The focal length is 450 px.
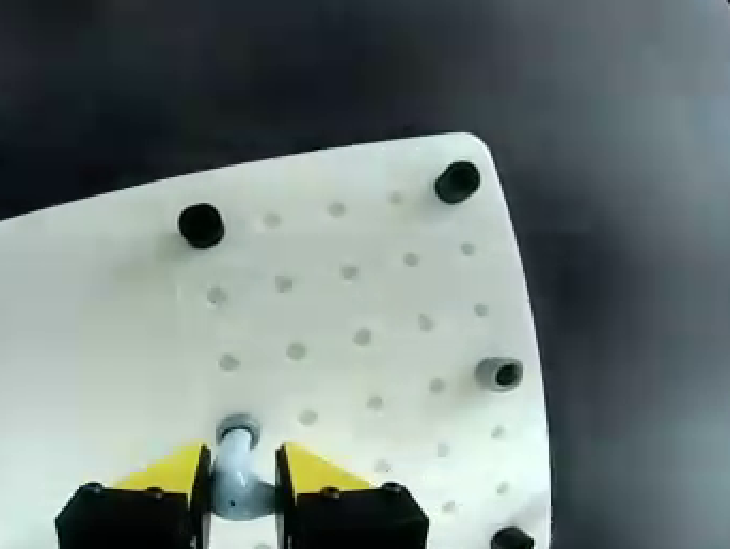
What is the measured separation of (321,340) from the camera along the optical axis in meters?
0.13

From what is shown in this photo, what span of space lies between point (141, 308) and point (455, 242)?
100 millimetres

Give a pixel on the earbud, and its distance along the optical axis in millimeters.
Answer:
[237,468], 92 millimeters

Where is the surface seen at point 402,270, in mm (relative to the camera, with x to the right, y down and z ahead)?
(12, -1, 140)

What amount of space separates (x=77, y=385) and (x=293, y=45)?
14.1cm

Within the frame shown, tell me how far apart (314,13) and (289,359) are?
0.13 metres

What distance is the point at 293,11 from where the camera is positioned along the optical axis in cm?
15.6

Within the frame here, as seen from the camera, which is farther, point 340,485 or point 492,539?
point 492,539

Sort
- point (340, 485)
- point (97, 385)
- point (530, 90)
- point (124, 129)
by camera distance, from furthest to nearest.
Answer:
point (530, 90) > point (124, 129) > point (97, 385) > point (340, 485)

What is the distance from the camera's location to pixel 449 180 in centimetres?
13.8

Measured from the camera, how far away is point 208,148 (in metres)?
0.14

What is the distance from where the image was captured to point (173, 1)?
0.15 meters

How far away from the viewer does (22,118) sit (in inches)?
5.05

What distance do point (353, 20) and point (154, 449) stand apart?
0.17 metres

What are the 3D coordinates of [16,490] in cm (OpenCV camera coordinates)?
(-11.0, 7.3, 10.2)

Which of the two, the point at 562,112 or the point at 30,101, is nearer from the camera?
the point at 30,101

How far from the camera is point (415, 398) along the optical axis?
135 mm

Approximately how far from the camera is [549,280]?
157 millimetres
